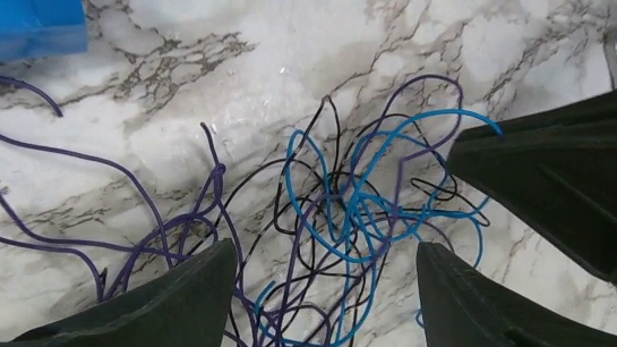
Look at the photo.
Checking alignment with the blue bin at x=34, y=17: does the arm go left or right?
Left.

How far in the gripper's pointing direction does the blue bin at x=34, y=17 lie beyond the fingertips (millimeters)?
41 mm.

